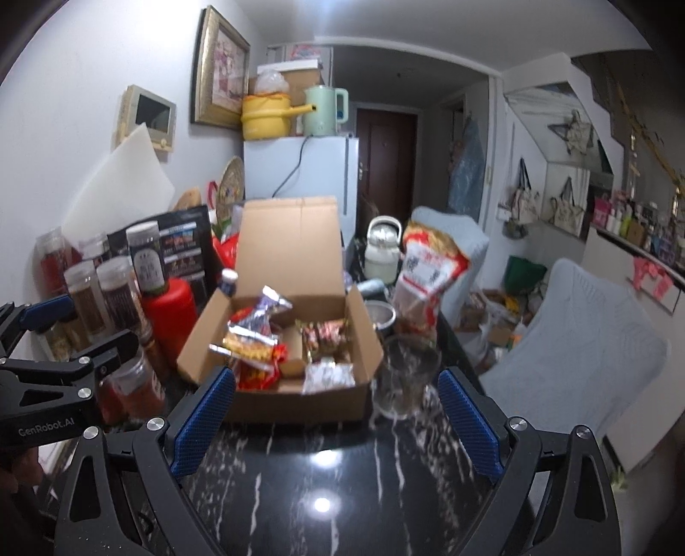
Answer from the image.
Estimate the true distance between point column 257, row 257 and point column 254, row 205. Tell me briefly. Straight line: 14.9 cm.
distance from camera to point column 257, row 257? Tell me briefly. Its depth is about 54.1 cm.
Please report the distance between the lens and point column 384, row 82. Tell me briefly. That's 215.7 cm.
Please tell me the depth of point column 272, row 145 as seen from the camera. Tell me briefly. Maybe 99.7 cm.
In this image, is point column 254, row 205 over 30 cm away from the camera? yes
